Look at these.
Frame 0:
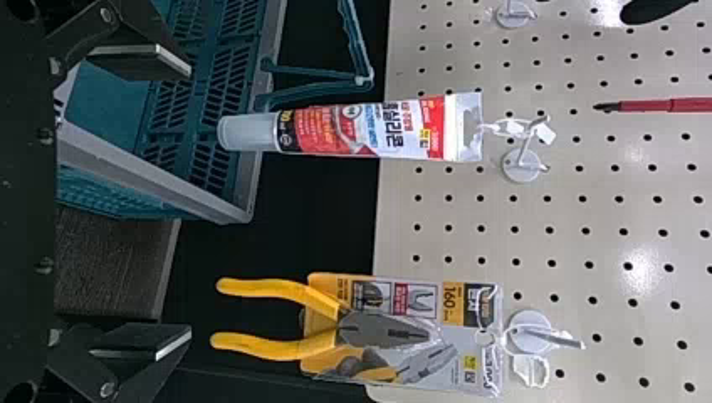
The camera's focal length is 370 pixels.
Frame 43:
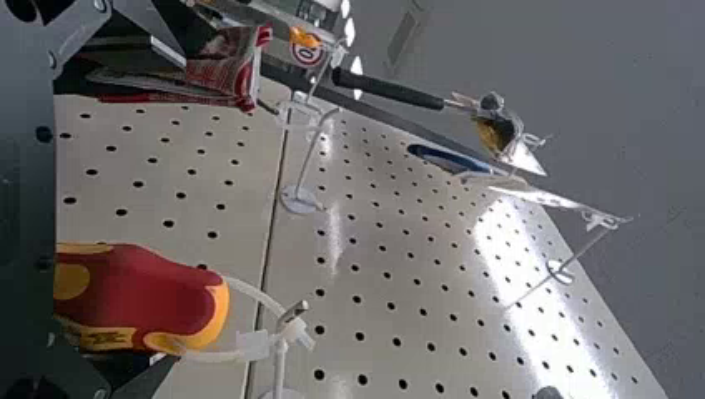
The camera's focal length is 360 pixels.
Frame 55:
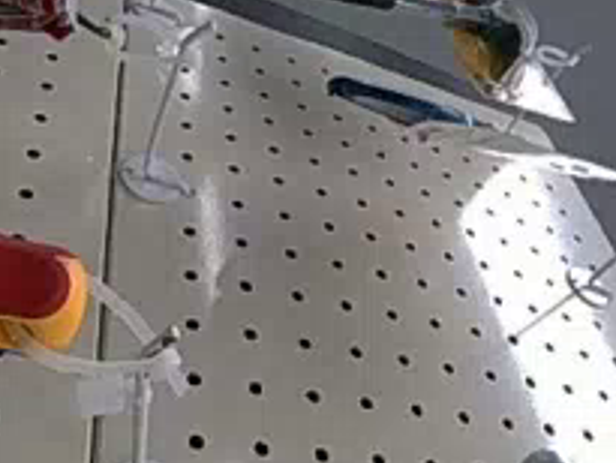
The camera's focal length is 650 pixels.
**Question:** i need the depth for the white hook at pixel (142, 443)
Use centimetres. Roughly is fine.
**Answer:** 20 cm

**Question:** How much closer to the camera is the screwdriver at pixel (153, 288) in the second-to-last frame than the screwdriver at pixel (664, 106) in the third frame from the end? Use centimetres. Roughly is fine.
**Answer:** 14 cm

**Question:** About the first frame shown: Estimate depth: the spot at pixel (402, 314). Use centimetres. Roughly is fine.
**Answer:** 25 cm

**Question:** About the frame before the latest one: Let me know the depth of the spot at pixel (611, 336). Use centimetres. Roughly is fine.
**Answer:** 38 cm

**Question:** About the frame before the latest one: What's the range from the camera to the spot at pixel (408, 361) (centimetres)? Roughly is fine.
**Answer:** 25 cm

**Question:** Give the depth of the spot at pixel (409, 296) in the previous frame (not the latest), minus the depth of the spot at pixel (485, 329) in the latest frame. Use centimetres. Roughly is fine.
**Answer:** -10 cm

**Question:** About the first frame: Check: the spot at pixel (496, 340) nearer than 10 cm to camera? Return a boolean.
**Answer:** false

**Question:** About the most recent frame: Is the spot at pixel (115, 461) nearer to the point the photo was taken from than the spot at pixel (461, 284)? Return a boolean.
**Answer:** true

